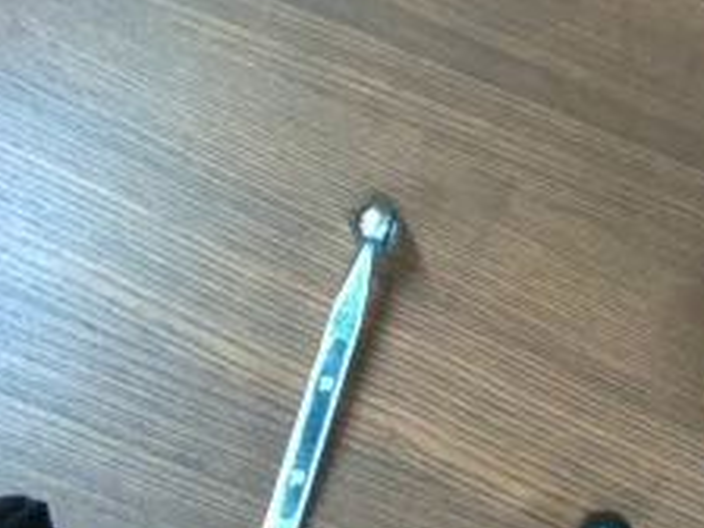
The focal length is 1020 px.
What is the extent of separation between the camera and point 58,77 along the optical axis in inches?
13.95

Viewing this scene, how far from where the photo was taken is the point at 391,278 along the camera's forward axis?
0.345m

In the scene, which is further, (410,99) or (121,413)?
(410,99)

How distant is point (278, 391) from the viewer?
33.6 cm

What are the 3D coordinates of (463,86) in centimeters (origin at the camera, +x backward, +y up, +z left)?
(-36.1, 6.3, -4.0)

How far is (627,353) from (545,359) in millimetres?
29

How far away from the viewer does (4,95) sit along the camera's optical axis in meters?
0.352

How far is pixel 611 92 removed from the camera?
1.192 feet

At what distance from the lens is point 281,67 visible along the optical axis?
0.359 meters

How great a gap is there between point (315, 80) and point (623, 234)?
120mm

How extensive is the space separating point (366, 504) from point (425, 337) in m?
0.055

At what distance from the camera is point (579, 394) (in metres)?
0.340

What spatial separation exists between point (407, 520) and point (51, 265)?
0.136m

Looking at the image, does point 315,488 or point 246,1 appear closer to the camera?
point 315,488

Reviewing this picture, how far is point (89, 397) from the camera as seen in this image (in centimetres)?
33.4

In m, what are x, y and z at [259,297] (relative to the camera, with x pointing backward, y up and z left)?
(-0.342, -0.010, 0.028)

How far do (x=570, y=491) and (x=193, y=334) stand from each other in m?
0.131

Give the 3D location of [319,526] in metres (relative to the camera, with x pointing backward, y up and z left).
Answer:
(-0.328, -0.080, 0.008)

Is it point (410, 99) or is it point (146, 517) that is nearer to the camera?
point (146, 517)

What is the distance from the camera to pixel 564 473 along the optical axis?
33.4 centimetres

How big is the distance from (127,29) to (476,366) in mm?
163
